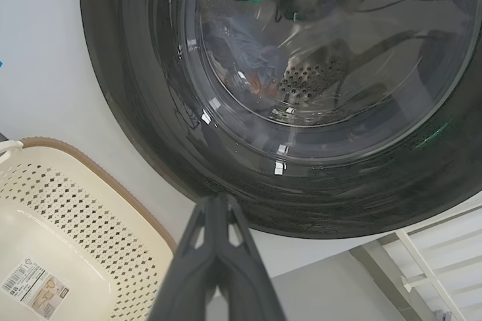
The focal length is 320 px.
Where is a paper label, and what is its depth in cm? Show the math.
Pixel: (31, 285)
Edges: (12, 271), (59, 304)
Size in the image = √((59 − 12)² + (304 − 271)²) = 57 px
Actual size ≈ 7.4 cm
Distance from the camera = focal length × actual size ÷ size in the image = 320 × 7.4 ÷ 57 = 41.5 cm
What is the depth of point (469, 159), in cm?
30.7
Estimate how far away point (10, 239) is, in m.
0.41
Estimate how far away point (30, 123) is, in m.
0.43
